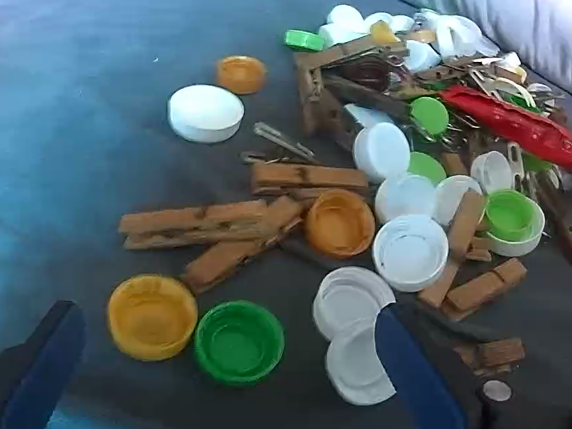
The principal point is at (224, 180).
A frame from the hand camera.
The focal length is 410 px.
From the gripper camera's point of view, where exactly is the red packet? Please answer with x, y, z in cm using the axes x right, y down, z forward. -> (14.3, -3.1, 15.9)
